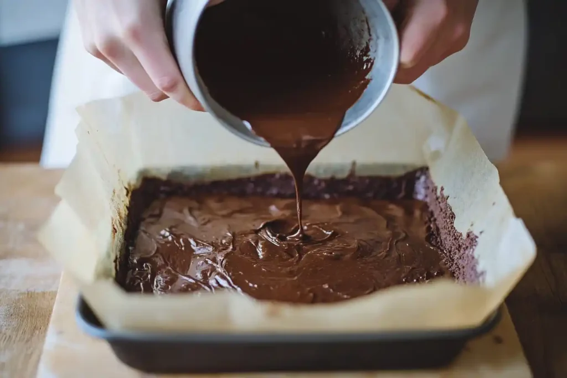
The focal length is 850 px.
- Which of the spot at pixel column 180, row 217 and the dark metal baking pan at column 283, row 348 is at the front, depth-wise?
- The dark metal baking pan at column 283, row 348.
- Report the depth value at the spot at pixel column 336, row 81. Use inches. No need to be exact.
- It's about 20 in away.
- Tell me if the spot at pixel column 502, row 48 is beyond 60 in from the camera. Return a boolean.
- false
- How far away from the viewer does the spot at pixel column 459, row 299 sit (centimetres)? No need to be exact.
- Its depth is about 46 cm.
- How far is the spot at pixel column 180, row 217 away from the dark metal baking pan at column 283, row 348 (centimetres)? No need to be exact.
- Approximately 19 cm.
